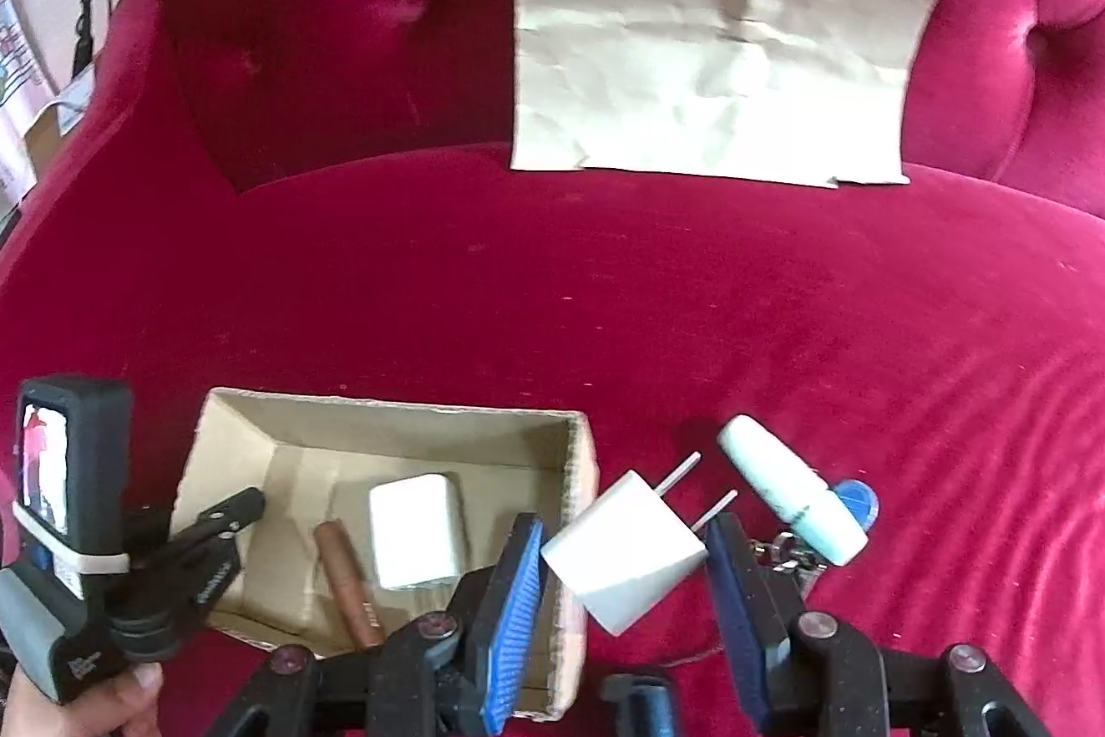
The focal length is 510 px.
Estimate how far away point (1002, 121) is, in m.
0.315
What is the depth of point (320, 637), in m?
0.212
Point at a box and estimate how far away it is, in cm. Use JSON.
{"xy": [314, 454], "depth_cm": 25.8}
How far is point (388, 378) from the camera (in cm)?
28.1
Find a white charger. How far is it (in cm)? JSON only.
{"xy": [625, 552], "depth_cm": 11.1}
